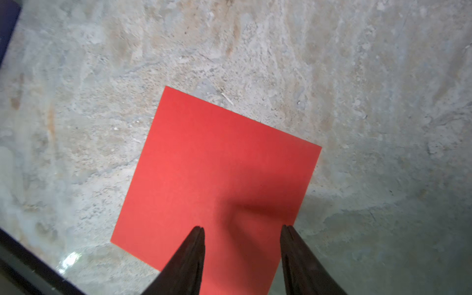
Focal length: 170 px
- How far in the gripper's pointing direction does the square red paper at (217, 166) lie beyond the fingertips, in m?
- 0.037 metres
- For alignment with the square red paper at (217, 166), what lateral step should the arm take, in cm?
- 1.7 centimetres left
